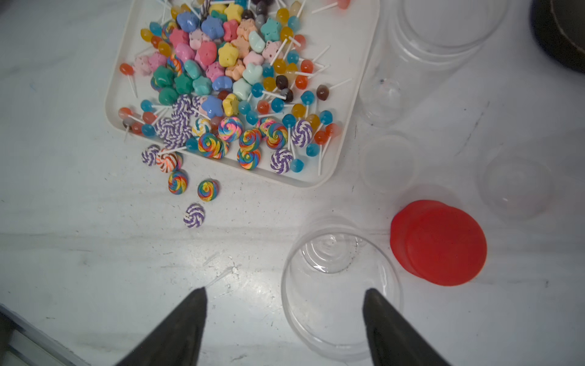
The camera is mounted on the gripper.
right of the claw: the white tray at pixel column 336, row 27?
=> yes
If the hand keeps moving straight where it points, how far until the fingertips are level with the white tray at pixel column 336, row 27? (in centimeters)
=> Still 21.9 centimeters.
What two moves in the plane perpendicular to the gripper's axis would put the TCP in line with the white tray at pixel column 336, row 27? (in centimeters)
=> It's 5.7 centimeters to the right and 13.2 centimeters up in the gripper's frame.
